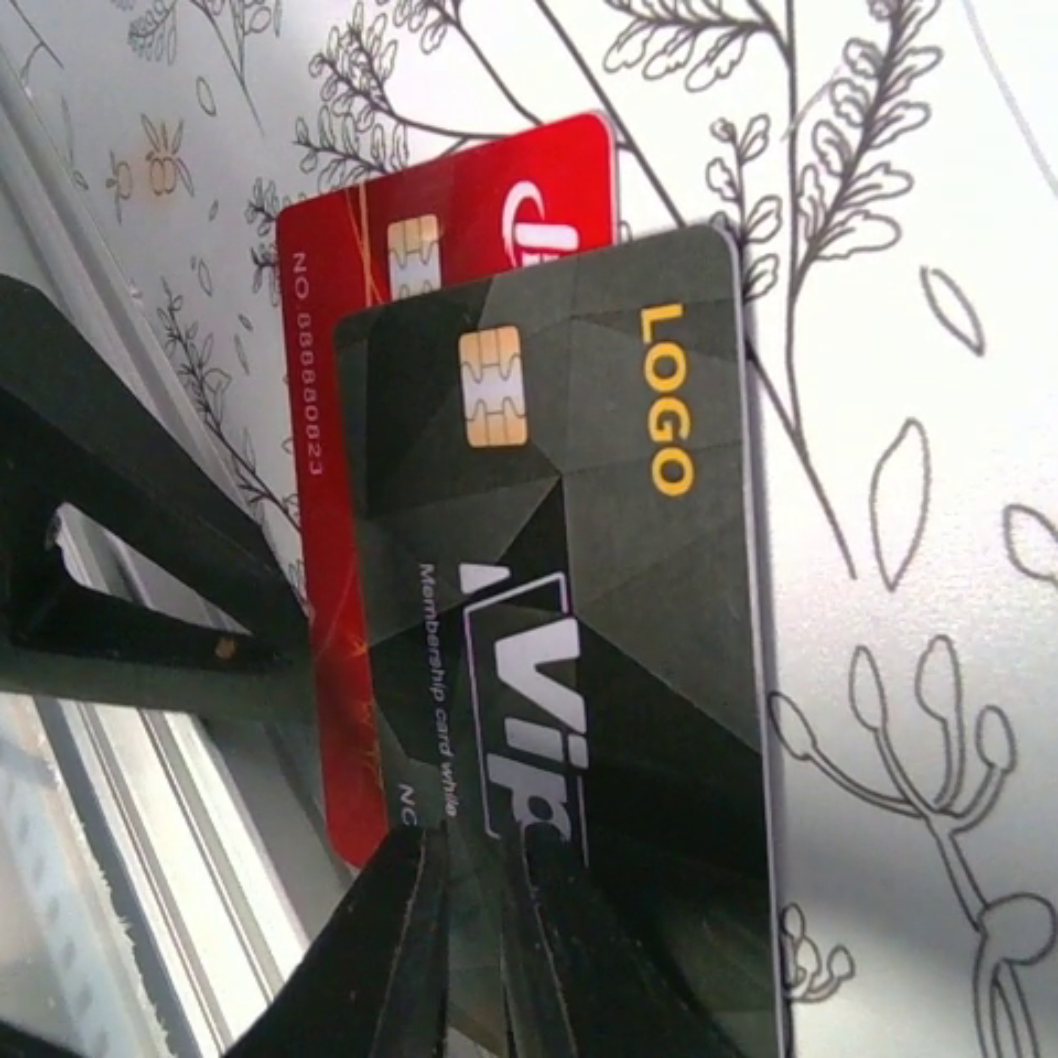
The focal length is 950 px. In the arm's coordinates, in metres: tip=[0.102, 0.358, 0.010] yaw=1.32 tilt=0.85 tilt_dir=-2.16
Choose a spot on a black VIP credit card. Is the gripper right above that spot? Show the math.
Black VIP credit card: pixel (545, 380)
Going straight down, the gripper lands at: (522, 857)
Offset right in the image ≈ 0.003 m
Offset up in the image ≈ 0.049 m
Image right, in the arm's axes = (cos(yaw), sin(yaw)) = (cos(1.32), sin(1.32)) = (0.248, 0.969)
Image up, in the arm's axes = (-sin(yaw), cos(yaw)) = (-0.969, 0.248)
Move = offset right · image right + offset up · image up = 0.003 · (0.248, 0.969) + 0.049 · (-0.969, 0.248) = (-0.047, 0.015) m
New position = tip + move = (0.102, 0.358) + (-0.047, 0.015) = (0.055, 0.373) m
Length of the move = √((-0.047)² + 0.015²) = 0.049 m
Lined up (within 0.02 m)? 0.049 ≥ 0.02, so no
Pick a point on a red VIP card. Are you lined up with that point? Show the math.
Red VIP card: pixel (501, 208)
Going straight down, the gripper lands at: (522, 857)
Offset right in the image ≈ -0.002 m
Offset up in the image ≈ 0.065 m
Image right, in the arm's axes = (cos(yaw), sin(yaw)) = (cos(1.32), sin(1.32)) = (0.248, 0.969)
Image up, in the arm's axes = (-sin(yaw), cos(yaw)) = (-0.969, 0.248)
Move = offset right · image right + offset up · image up = -0.002 · (0.248, 0.969) + 0.065 · (-0.969, 0.248) = (-0.063, 0.014) m
New position = tip + move = (0.102, 0.358) + (-0.063, 0.014) = (0.039, 0.372) m
Length of the move = √((-0.063)² + 0.014²) = 0.065 m
Lined up (within 0.02 m)? 0.065 ≥ 0.02, so no
